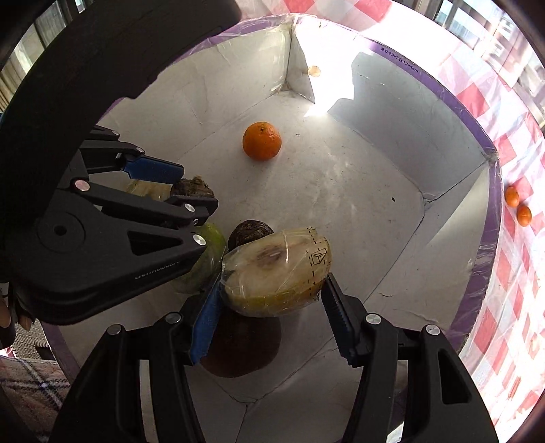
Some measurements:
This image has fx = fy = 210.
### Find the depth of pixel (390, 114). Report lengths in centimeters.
17.3

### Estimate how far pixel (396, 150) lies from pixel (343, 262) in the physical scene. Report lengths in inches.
5.6

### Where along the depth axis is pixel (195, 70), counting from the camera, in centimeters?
14.2

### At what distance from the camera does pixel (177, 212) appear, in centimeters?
9.6

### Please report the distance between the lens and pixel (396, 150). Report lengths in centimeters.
19.7

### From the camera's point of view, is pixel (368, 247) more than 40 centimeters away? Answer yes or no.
No

